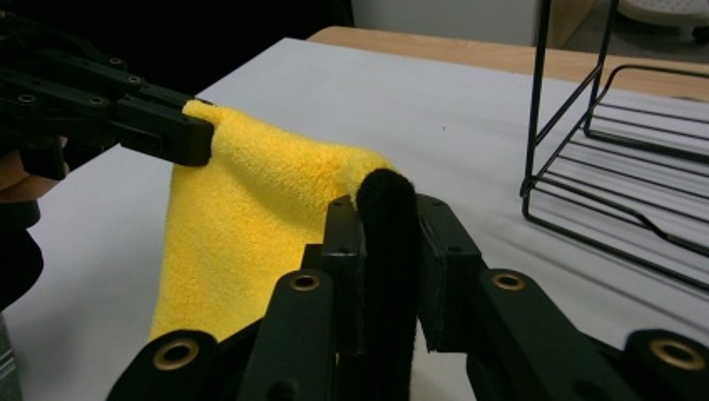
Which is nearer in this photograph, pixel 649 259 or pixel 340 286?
pixel 340 286

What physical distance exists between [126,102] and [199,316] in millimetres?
100

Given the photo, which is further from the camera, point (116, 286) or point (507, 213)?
point (116, 286)

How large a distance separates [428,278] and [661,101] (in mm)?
351

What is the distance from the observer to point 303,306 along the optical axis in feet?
0.20

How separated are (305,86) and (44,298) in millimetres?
365

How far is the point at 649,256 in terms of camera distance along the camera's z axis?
221 millimetres

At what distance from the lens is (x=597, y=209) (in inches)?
9.85

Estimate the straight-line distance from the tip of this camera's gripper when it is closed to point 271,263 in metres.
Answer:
0.06

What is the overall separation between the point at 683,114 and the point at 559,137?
0.09 meters

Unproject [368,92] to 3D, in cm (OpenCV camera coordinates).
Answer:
(1.8, -13.0, 43.9)

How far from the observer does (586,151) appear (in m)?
0.29

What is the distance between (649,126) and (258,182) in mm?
314

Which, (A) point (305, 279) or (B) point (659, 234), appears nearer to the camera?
(A) point (305, 279)

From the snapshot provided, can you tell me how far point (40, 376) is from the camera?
0.880ft

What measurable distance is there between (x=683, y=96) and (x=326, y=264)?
0.41 meters

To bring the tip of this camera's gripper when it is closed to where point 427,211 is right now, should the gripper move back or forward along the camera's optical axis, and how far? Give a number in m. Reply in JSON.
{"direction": "back", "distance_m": 0.019}

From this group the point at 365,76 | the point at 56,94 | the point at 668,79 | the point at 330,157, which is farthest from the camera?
the point at 365,76

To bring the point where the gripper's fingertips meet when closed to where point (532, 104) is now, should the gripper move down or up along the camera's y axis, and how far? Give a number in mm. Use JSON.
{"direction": "up", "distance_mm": 59}

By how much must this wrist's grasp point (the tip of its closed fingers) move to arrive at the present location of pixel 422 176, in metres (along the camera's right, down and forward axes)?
(0.051, -0.027, 0.204)

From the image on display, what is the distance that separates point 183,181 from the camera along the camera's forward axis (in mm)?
174

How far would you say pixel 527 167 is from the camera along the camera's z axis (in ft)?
0.75

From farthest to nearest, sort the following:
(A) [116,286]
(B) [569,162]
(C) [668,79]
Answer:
(C) [668,79] > (A) [116,286] > (B) [569,162]

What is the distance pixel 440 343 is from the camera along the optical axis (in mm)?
77

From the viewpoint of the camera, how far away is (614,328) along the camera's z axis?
0.649 ft

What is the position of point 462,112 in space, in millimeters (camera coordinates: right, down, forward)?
(109, -88, 364)

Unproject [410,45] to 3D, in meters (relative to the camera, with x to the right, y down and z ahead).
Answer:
(0.084, -0.230, 0.540)
